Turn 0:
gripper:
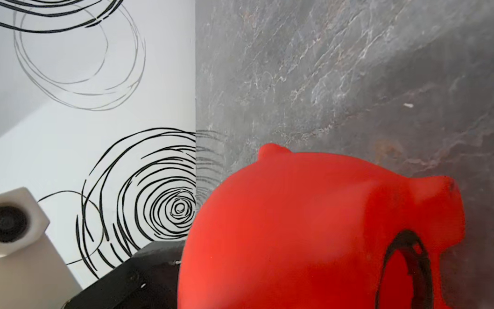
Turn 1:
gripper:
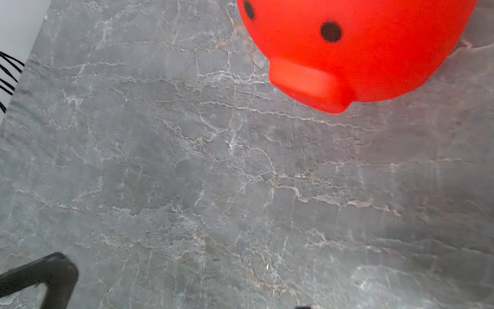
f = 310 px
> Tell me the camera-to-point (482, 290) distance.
Somewhere near 4.9 in.
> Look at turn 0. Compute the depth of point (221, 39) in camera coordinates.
It's roughly 17.7 in from the lens.
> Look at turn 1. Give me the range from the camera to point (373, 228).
I'd say 6.1 in.
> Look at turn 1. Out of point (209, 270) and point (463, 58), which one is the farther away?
It's point (209, 270).
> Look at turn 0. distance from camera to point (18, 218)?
About 8.3 in.
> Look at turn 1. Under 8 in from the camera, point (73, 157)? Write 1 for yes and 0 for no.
0
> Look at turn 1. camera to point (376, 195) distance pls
6.3 in, roughly.
